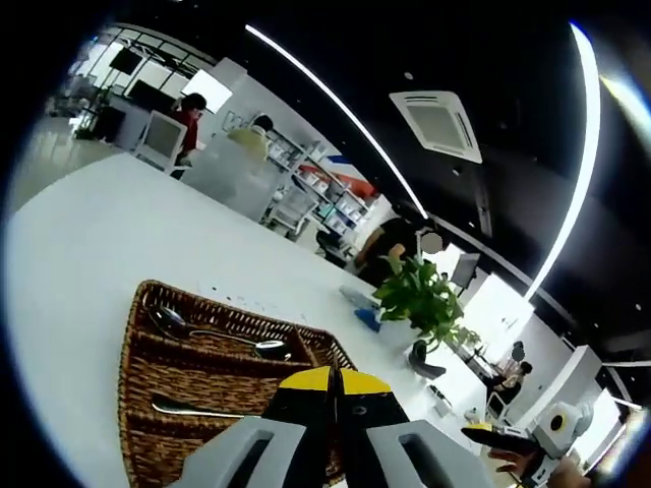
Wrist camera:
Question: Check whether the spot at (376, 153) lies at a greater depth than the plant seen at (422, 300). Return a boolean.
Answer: true

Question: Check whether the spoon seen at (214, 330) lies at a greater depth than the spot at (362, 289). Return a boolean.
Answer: false

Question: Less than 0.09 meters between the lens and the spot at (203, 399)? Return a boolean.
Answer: false

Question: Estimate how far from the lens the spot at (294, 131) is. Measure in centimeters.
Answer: 374.8 centimeters

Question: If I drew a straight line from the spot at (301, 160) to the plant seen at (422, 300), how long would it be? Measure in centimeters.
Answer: 412.8 centimeters

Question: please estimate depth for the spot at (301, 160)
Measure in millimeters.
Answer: 3965 millimeters

